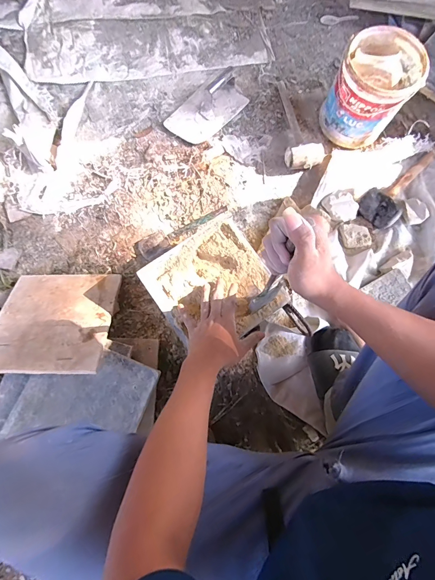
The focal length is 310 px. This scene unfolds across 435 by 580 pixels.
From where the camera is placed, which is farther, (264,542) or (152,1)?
(152,1)

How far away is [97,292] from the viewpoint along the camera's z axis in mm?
713

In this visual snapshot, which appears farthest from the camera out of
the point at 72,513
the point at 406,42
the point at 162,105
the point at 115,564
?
the point at 162,105

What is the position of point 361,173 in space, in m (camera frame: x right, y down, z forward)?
(0.386, -0.311, 0.822)

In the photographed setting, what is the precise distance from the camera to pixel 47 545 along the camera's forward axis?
12.73 inches

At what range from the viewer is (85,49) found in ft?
3.048

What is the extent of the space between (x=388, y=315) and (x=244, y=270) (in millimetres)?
328

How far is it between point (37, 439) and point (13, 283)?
51.7 centimetres

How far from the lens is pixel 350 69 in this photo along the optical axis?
0.681 meters

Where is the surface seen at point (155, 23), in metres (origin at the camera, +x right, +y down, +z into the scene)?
(-0.194, -0.838, 0.968)

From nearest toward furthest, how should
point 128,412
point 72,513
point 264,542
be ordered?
point 72,513, point 264,542, point 128,412

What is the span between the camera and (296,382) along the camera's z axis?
711 millimetres

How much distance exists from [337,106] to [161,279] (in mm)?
617

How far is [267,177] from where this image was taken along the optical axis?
83.3cm

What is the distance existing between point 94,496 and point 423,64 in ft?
3.365

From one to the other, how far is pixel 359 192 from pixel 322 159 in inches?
5.31

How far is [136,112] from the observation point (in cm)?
87.7

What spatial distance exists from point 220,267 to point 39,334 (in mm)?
404

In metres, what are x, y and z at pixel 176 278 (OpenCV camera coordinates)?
(-0.083, -0.022, 0.625)

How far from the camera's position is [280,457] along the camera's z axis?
0.476 metres

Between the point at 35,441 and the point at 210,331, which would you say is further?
the point at 210,331

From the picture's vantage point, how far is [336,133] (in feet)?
2.715
